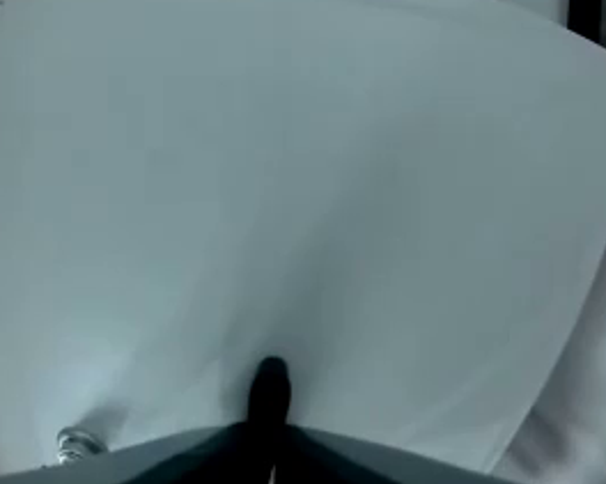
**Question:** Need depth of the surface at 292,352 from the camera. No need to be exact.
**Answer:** About 9 centimetres from the camera.

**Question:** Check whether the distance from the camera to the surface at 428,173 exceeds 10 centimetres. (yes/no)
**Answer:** no

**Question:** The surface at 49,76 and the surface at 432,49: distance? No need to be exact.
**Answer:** Somewhere around 10 centimetres.

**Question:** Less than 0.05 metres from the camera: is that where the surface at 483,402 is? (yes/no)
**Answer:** no

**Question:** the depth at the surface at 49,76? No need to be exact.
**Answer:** Maybe 7 centimetres.

